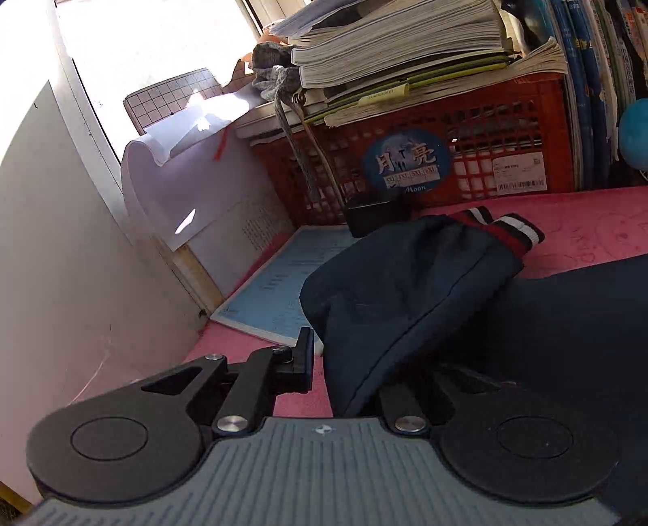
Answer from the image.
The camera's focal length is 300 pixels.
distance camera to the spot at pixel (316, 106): 29.4 cm
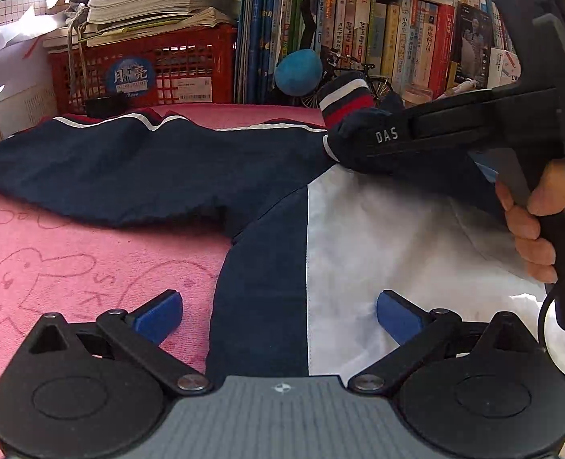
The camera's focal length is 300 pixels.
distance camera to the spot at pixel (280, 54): 42.0 cm
